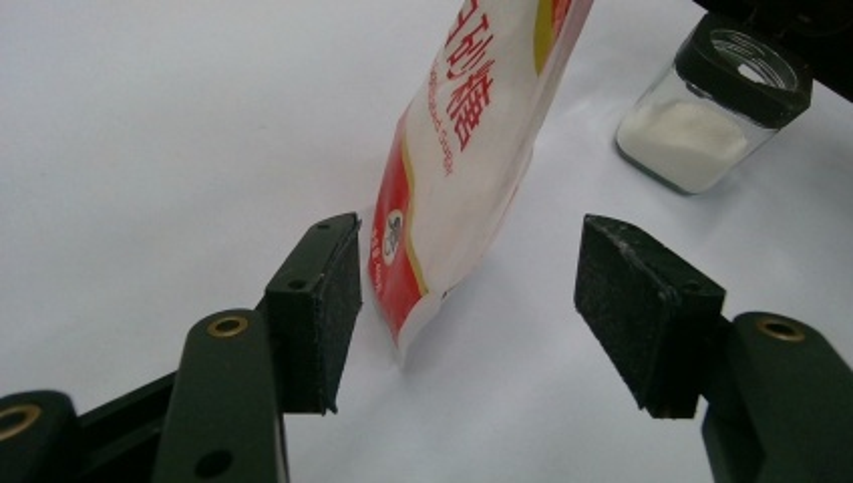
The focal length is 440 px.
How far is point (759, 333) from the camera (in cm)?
6.7
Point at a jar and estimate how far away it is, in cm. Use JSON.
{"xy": [729, 93], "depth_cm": 24.3}
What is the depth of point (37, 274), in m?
0.176
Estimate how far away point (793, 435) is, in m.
0.050
